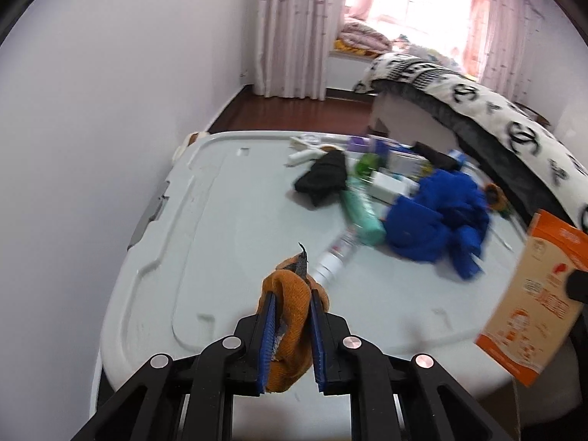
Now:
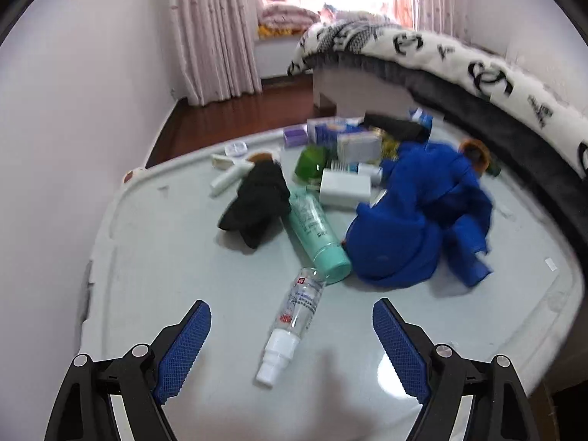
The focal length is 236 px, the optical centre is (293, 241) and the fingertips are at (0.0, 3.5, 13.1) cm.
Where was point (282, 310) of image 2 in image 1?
[333, 245]
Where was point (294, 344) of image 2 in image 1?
[338, 267]
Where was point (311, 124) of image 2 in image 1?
[373, 138]
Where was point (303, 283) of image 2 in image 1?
[351, 231]
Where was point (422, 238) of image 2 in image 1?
[435, 232]
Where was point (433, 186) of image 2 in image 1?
[452, 199]
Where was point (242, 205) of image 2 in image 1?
[315, 175]
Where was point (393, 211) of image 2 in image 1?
[421, 204]
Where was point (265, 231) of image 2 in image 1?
[326, 198]
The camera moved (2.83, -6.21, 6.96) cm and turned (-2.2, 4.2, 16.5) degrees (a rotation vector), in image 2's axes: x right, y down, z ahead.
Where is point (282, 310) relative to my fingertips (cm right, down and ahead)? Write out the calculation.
In image 1: (333, 245)
Lens distortion: small
Corrected for the turn = (333, 245) rotated by (2.2, -4.2, -16.5) degrees = (314, 227)
Disparity in y = 227 - 310 = -83 px
Pixels from centre = 227 - 241 = -14 px
Depth = (focal length · move down - pixels from centre · move ahead) / disparity = (236 · (-6.21) - (-14) · 6.96) / (-83) = (-1465.56 - (-97.44)) / (-83) = -1368.12 / (-83) = 16.5 cm
Right of the camera ≈ -0.7 cm
Down from the camera ≈ 5.0 cm
From the fingertips = (right, down, depth) - fingertips = (-0.7, 5.0, 16.5) - (0.0, 3.5, 13.1) = (-0.7, 1.5, 3.4) cm
Between the fingers? no
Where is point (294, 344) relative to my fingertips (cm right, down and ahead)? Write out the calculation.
In image 1: (338, 267)
Lens distortion: too large to triangulate
Estimated depth ≈ 14.8 cm
Right of the camera ≈ 0.1 cm
Down from the camera ≈ 6.9 cm
From the fingertips = (right, down, depth) - fingertips = (0.1, 6.9, 14.8) - (0.0, 3.5, 13.1) = (0.1, 3.4, 1.7) cm
Between the fingers? no
